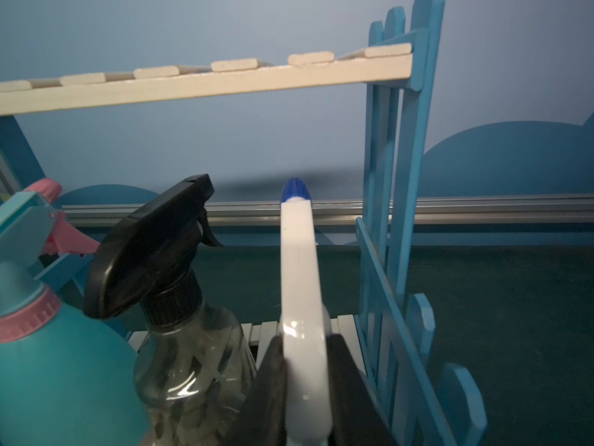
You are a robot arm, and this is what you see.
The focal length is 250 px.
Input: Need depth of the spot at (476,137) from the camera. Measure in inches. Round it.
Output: Maybe 15 in.
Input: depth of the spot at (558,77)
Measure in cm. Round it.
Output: 32 cm.
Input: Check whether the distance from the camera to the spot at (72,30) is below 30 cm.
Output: No
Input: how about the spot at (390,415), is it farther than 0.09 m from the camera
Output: Yes
